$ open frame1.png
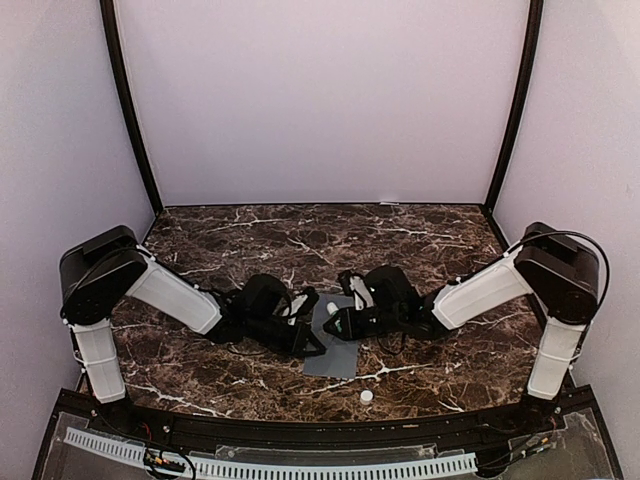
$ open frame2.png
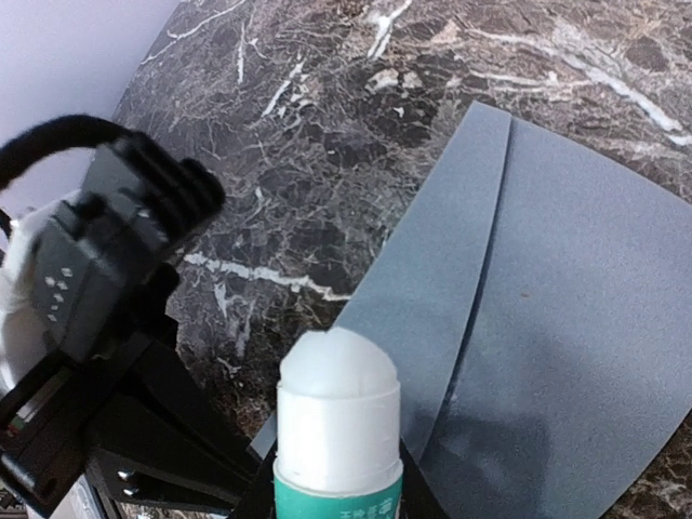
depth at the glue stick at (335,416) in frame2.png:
2 inches
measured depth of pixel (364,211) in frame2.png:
6 inches
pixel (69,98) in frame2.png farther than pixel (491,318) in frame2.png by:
13 inches
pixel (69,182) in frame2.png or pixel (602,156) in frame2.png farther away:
pixel (69,182) in frame2.png
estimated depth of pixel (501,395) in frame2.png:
4 inches
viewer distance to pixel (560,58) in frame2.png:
4 inches
